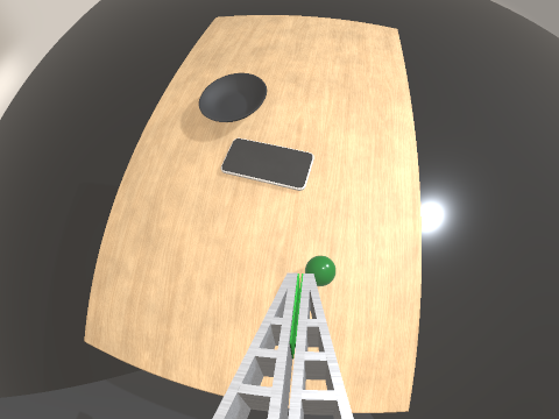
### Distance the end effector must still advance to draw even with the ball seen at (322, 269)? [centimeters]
~18 cm

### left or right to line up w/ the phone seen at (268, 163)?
left

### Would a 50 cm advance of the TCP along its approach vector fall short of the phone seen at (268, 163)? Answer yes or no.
no

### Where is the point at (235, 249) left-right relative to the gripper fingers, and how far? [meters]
0.13 m left

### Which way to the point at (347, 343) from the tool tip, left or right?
right

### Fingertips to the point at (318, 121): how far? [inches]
~17 in

